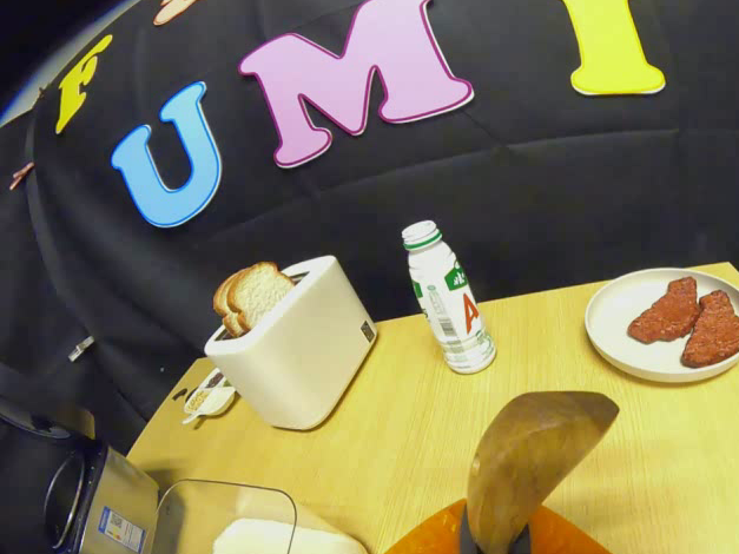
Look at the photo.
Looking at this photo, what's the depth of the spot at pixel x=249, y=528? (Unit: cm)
29.1
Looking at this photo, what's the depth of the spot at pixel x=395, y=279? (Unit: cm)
70.2
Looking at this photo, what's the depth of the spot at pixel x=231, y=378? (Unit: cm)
45.6
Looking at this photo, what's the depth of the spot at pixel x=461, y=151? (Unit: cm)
55.9
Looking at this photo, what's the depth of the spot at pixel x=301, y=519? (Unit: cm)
20.2
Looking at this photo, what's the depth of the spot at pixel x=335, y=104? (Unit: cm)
57.6
